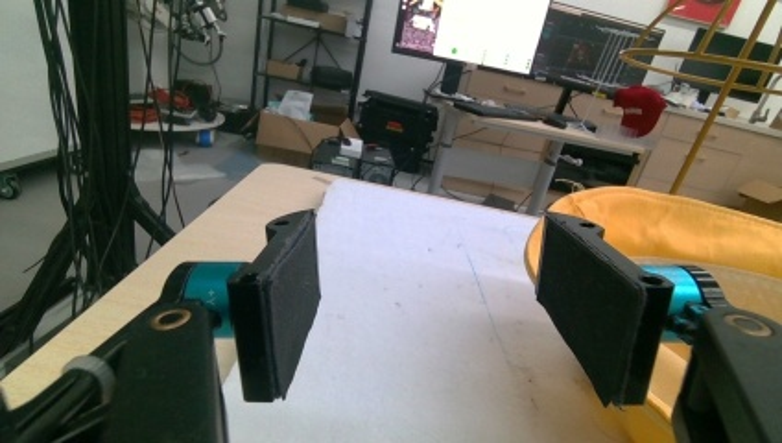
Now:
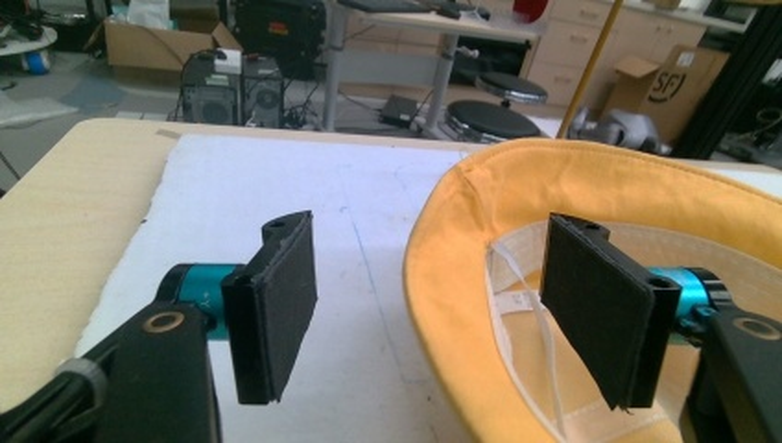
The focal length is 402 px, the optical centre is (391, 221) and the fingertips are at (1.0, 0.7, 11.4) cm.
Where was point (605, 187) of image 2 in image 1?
[704, 235]
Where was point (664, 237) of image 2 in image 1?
[765, 282]
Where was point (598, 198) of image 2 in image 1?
[696, 243]
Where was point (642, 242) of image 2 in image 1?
[742, 286]
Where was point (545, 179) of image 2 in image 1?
[645, 222]
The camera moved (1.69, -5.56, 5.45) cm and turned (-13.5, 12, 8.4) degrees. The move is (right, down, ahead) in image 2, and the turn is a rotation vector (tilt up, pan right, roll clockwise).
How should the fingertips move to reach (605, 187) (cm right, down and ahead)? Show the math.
Same point in image 1: (704, 235)
Lens distortion: small
Without the rotation = (704, 235) rotated by (13.5, -12, -8.4) degrees = (586, 107)
Disparity in y = 107 − 187 = -80 px
Pixels from centre = 107 − 221 = -114 px
Depth = (focal length × move down − pixels from centre × move ahead) / disparity = (402 × (-5.56) − (-114) × 5.45) / (-80) = (-2235.12 − (-621.3)) / (-80) = -1613.82 / (-80) = 20.2 cm
Right of the camera = (x − centre x) × depth / focal length = (605 − 391) × 20.2 / 402 = 10.8 cm
Down from the camera = (y − centre y) × depth / focal length = (187 − 221) × 20.2 / 402 = -1.7 cm
Offset = (right, down, depth) − fingertips = (10.8, -1.7, 20.2) − (1.0, 0.7, 11.4) = (9.8, -2.4, 8.8) cm
Between the fingers? no
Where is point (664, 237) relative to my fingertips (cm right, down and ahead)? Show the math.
Same point in image 1: (765, 282)
Lens distortion: small
Without the rotation = (765, 282) rotated by (13.5, -12, -8.4) degrees = (632, 143)
Disparity in y = 143 − 237 = -94 px
Pixels from centre = 143 − 221 = -78 px
Depth = (focal length × move down − pixels from centre × move ahead) / disparity = (402 × (-5.56) − (-78) × 5.45) / (-94) = (-2235.12 − (-425.1)) / (-94) = -1810.02 / (-94) = 19.3 cm
Right of the camera ≈ 13.3 cm
Down from the camera ≈ 0.8 cm
Offset = (right, down, depth) − fingertips = (13.3, 0.8, 19.3) − (1.0, 0.7, 11.4) = (12.3, 0.1, 7.9) cm
Between the fingers? no
